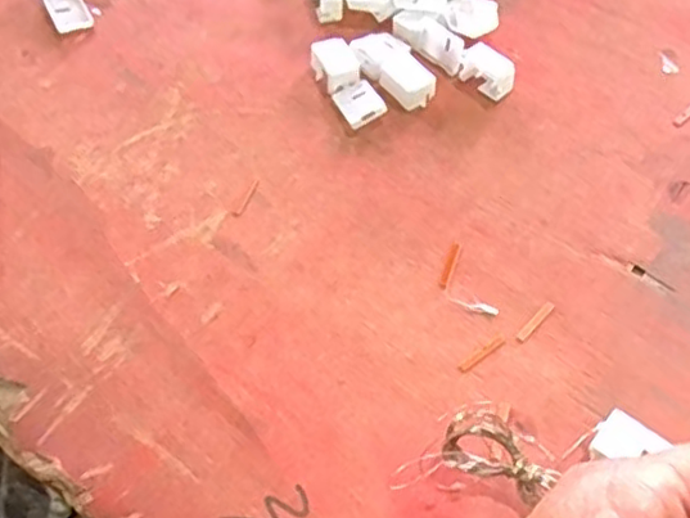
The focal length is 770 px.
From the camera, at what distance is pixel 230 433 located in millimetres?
299

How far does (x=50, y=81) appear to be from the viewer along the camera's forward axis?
423 mm

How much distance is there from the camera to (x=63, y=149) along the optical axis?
391 millimetres

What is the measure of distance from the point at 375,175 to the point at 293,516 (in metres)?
0.158

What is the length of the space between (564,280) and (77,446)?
0.204 meters

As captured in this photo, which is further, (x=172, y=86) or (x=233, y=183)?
(x=172, y=86)

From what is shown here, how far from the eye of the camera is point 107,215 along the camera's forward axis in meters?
0.367

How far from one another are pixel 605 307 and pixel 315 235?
0.422 feet

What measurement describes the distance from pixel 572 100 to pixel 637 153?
0.044 metres

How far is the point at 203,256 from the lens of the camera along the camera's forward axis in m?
0.347

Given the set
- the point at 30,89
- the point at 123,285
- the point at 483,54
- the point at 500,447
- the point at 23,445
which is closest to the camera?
the point at 500,447

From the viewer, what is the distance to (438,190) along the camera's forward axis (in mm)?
353

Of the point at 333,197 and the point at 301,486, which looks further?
the point at 333,197

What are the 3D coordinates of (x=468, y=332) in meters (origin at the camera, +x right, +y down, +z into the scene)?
(0.050, 0.030, 0.311)

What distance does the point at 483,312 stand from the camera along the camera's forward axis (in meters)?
0.315

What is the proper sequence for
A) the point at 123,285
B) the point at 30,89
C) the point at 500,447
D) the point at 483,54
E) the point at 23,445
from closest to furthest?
the point at 500,447
the point at 23,445
the point at 123,285
the point at 483,54
the point at 30,89

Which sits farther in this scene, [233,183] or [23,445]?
[233,183]

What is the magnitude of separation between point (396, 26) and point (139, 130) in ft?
0.465

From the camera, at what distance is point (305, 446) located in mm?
293

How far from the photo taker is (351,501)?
0.279 m

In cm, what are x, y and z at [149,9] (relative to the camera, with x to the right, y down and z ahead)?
(-11.1, -14.2, 45.0)

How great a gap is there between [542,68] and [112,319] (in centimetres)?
23.9

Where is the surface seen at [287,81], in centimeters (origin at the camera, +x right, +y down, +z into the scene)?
(-3.0, -9.1, 40.2)
